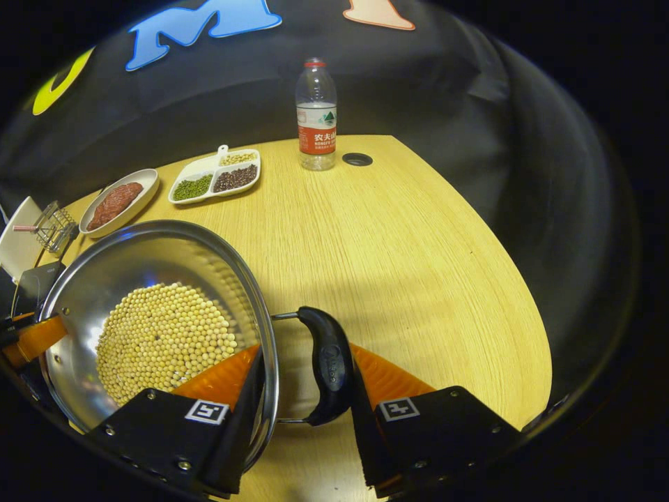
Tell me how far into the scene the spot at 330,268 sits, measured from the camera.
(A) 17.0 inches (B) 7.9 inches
(B)
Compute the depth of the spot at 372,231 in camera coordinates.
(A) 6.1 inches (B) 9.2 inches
(B)
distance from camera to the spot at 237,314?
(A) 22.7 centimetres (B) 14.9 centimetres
(B)
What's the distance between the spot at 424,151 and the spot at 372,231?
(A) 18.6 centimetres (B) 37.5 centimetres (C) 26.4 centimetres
(B)
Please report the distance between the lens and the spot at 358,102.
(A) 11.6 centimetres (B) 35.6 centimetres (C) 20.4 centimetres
(B)
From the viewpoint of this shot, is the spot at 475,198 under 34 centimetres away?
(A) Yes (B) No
(B)
